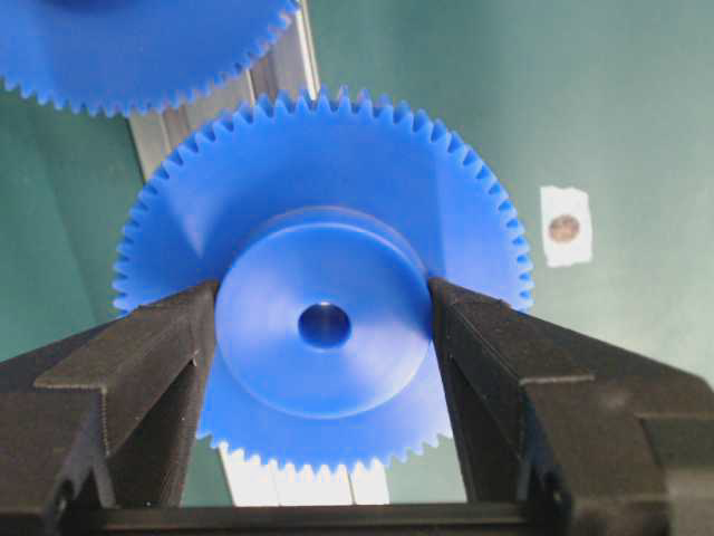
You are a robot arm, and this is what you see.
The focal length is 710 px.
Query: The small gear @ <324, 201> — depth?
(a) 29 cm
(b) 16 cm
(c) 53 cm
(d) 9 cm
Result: (b)
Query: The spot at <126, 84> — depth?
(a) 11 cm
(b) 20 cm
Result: (b)
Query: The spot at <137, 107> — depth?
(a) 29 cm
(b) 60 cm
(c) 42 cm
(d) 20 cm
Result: (d)
